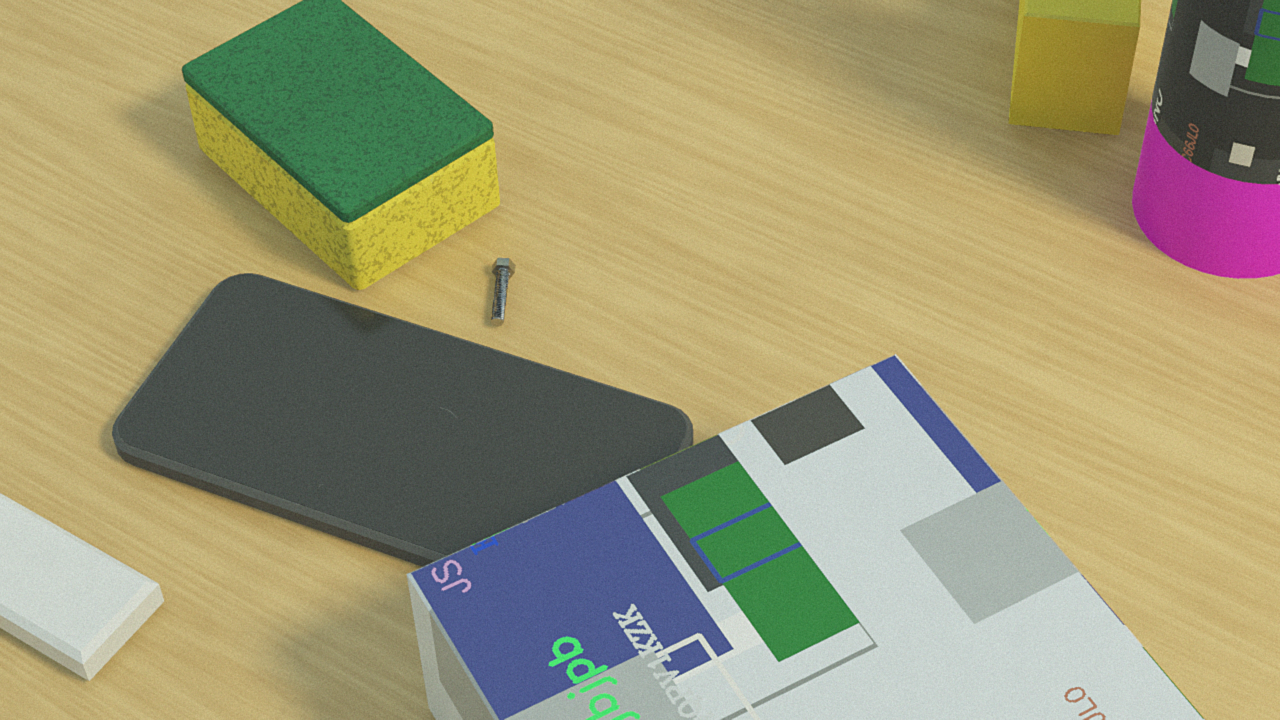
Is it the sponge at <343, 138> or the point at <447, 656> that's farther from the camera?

sponge at <343, 138>

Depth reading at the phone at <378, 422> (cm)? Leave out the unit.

63.6

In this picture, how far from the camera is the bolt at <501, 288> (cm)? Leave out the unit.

67.4

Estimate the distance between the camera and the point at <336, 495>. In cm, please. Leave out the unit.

62.0

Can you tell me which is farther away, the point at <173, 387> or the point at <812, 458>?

point at <173, 387>

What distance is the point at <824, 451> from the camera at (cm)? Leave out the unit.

55.9

